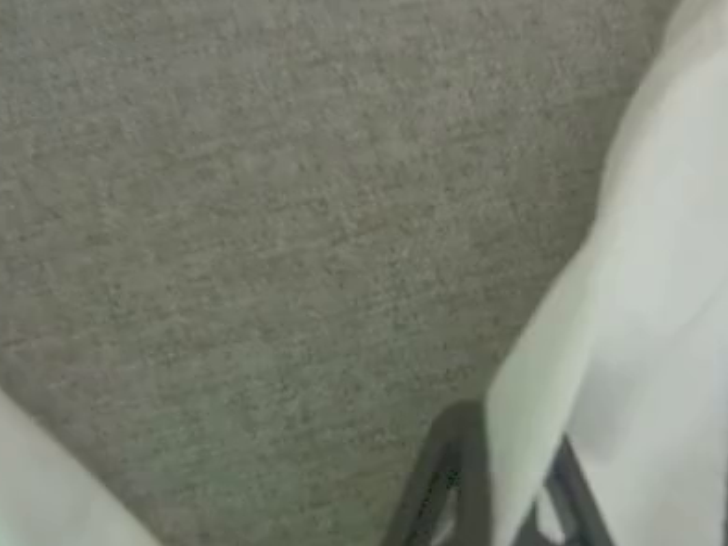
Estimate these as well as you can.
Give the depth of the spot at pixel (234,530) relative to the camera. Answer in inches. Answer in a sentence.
The distance from the camera to the spot at pixel (234,530) is 4.2 in.
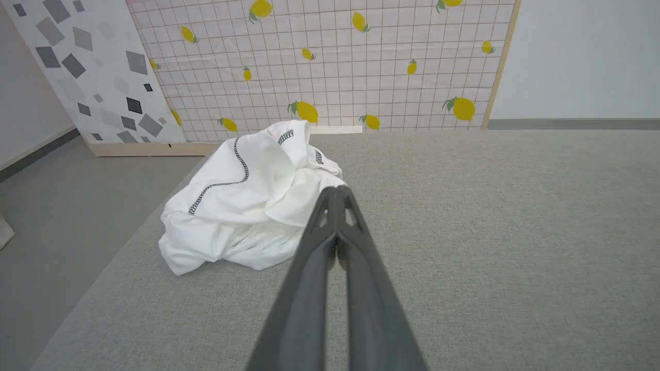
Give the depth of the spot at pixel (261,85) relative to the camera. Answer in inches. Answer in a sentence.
The distance from the camera to the spot at pixel (261,85) is 36.5 in.
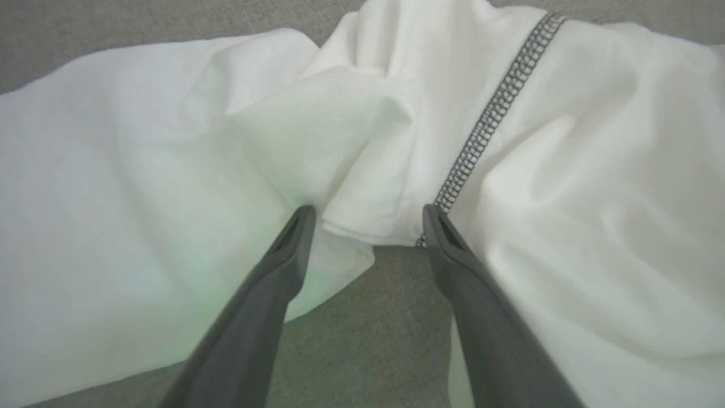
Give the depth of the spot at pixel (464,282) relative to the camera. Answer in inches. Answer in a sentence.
The distance from the camera to the spot at pixel (464,282) is 2.8 in.
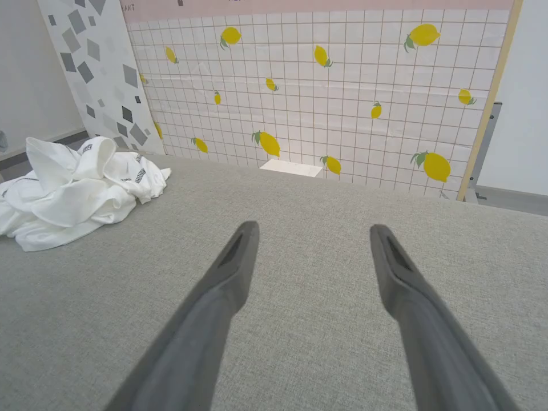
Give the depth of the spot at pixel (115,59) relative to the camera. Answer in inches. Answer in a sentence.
The distance from the camera to the spot at pixel (115,59) is 47.4 in.
